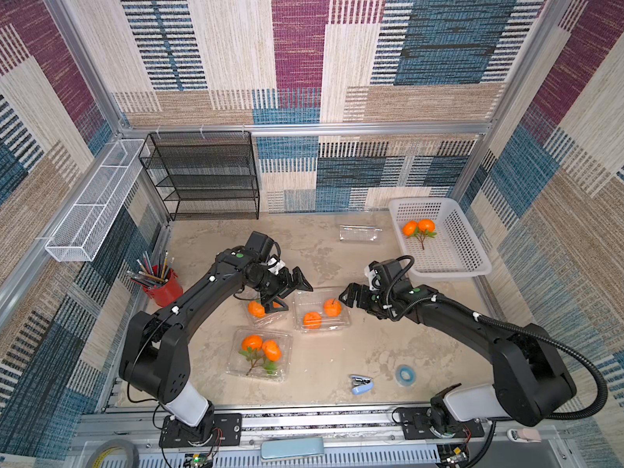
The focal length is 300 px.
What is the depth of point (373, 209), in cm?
124.2
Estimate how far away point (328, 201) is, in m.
1.233
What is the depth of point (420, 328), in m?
0.919
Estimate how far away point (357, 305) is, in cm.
79.1
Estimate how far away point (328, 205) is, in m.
1.248
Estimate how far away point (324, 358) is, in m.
0.858
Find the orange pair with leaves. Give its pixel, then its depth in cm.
(421, 228), 111.8 cm
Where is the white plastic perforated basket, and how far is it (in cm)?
(438, 238), 113.9 cm
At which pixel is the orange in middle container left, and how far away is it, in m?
(312, 319), 0.894 m
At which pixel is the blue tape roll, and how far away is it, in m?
(405, 376), 0.830 m
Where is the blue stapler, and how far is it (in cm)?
(364, 384), 80.3 cm
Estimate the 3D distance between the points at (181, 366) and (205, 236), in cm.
76.7
